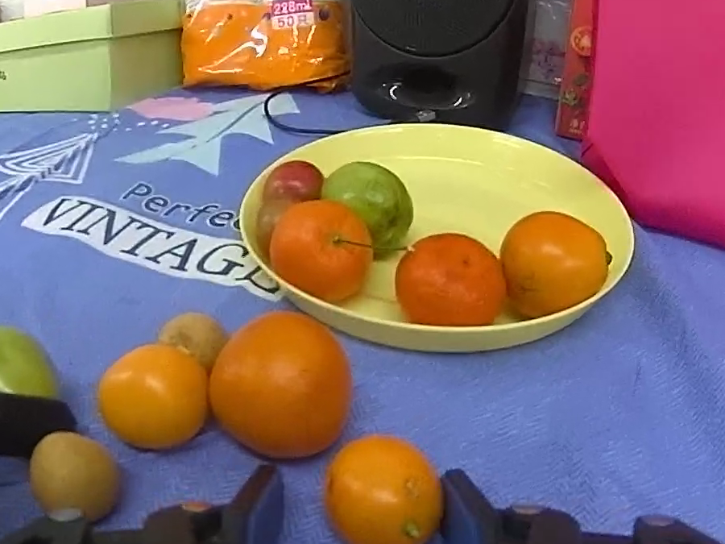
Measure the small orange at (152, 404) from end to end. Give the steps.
True size ~ 3.3 cm
Edge pixels: (152, 343), (152, 449)
Size in pixels = 449 - 343 = 106 px
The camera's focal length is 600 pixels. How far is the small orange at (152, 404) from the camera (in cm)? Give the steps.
Depth = focal length * true size / size in pixels = 600 * 3.3 / 106 = 18.7 cm
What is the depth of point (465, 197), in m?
0.315
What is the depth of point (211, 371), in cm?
17.9
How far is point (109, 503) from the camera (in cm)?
15.7
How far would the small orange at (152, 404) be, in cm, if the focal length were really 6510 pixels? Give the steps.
Depth = focal length * true size / size in pixels = 6510 * 3.3 / 106 = 202.7 cm
